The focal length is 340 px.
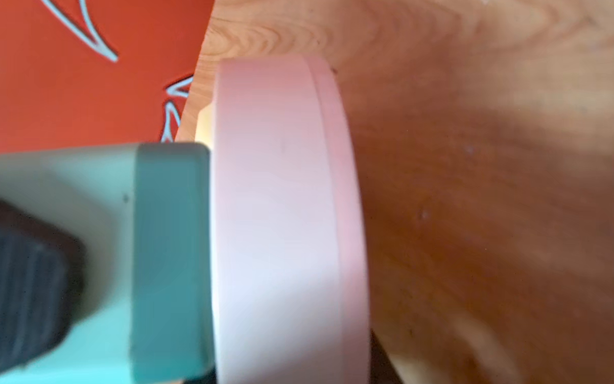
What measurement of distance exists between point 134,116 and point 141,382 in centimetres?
37.2

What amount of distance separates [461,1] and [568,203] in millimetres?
69

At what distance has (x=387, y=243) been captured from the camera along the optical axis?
0.127 metres

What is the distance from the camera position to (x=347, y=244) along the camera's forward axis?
6.2cm

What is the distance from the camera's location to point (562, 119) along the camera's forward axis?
8.9 cm

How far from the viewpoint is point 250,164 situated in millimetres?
63

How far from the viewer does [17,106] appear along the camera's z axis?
320 mm

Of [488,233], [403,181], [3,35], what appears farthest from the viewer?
[3,35]

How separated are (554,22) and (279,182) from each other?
0.088 metres

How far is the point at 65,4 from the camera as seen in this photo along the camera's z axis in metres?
0.310

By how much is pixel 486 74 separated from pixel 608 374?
0.239ft

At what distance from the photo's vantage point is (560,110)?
8.9 centimetres

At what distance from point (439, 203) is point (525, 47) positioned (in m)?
0.049

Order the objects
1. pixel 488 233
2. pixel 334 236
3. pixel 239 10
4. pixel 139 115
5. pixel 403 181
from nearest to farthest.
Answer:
pixel 334 236 → pixel 488 233 → pixel 403 181 → pixel 239 10 → pixel 139 115

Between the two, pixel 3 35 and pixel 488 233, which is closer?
pixel 488 233

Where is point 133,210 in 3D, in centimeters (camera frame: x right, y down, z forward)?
(-3.5, 0.3, 6.8)

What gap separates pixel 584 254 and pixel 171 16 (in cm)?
40.4

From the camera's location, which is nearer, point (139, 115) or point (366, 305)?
point (366, 305)

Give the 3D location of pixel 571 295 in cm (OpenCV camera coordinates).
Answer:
(6.0, 2.1, 8.5)

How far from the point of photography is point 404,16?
0.432 ft

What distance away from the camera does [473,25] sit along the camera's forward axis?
0.109 meters

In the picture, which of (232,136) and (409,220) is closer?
(232,136)

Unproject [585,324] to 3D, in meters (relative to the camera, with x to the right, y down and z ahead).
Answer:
(0.061, 0.026, 0.083)
